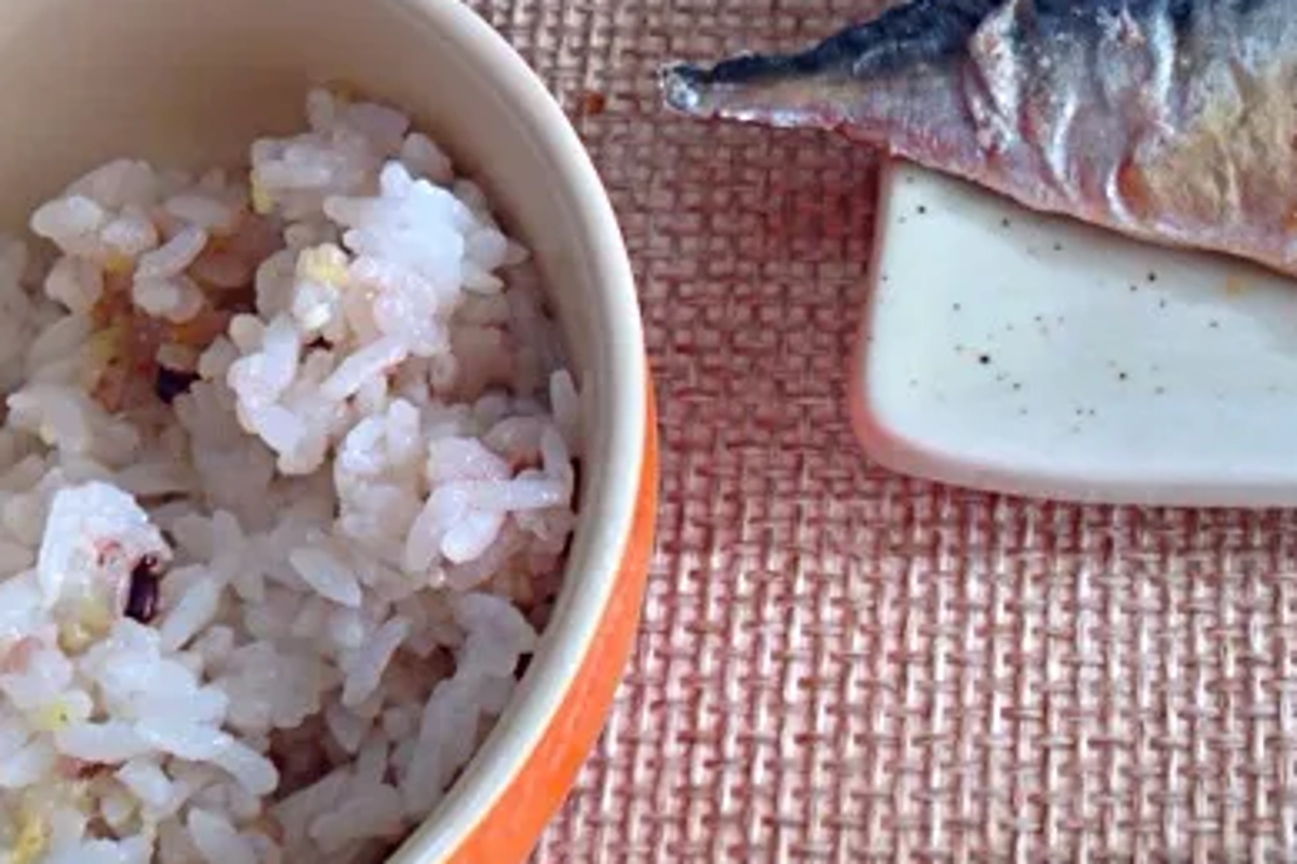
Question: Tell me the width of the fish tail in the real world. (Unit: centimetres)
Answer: 1.3cm

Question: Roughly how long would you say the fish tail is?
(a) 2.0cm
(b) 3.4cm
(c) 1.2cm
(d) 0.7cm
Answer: b

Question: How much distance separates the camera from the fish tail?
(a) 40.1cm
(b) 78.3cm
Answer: a

